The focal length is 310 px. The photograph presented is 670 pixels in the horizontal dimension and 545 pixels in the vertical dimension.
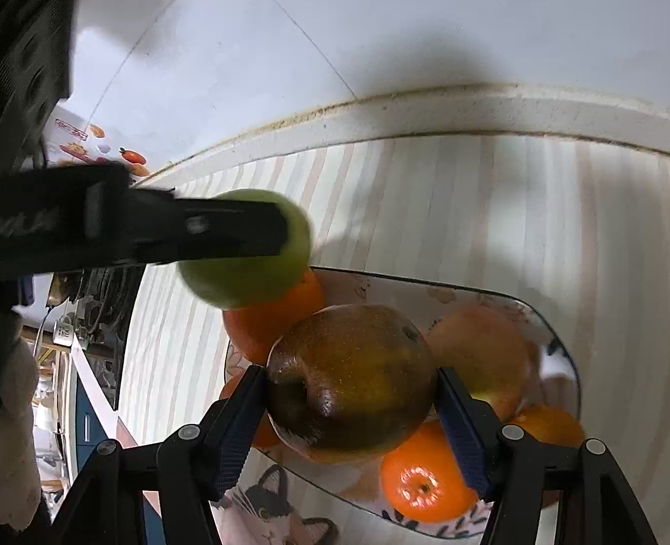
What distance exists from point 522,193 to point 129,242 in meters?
0.240

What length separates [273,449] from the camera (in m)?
0.215

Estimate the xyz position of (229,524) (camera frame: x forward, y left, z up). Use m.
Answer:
(0.241, 0.123, -0.277)

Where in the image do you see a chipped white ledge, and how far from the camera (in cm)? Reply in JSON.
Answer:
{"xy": [501, 113], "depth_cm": 20.0}

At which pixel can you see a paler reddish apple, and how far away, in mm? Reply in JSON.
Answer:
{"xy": [486, 352], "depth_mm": 126}

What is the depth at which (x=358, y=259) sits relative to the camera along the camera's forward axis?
256mm

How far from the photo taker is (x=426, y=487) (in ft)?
0.403

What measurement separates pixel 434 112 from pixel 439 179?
6.2 centimetres

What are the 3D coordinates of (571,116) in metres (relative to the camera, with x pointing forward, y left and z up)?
(0.164, -0.182, 0.127)

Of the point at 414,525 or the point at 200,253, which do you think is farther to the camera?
the point at 414,525

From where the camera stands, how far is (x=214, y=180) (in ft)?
1.456

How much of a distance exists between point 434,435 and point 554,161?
218 mm

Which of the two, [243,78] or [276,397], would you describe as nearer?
[276,397]

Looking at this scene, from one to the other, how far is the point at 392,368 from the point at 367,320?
20 millimetres

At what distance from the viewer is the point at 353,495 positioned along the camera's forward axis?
172 millimetres

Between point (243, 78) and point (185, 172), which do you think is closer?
point (243, 78)

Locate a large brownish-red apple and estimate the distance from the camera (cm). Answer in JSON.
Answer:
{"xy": [352, 376], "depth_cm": 9.1}

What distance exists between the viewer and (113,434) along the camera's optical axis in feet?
1.488

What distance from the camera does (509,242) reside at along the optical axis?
192 mm

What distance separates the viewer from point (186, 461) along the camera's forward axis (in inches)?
2.32
